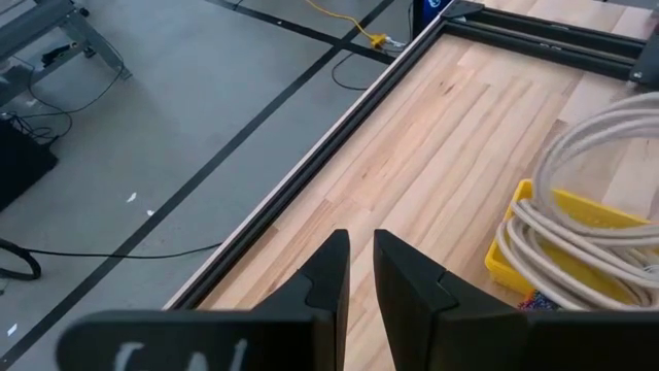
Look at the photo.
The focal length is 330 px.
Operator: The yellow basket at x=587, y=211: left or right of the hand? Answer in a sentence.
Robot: The yellow basket at x=587, y=211 is positioned to the gripper's right.
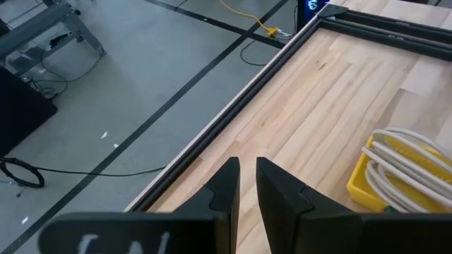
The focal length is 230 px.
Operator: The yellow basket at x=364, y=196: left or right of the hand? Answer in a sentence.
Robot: The yellow basket at x=364, y=196 is positioned to the gripper's right.
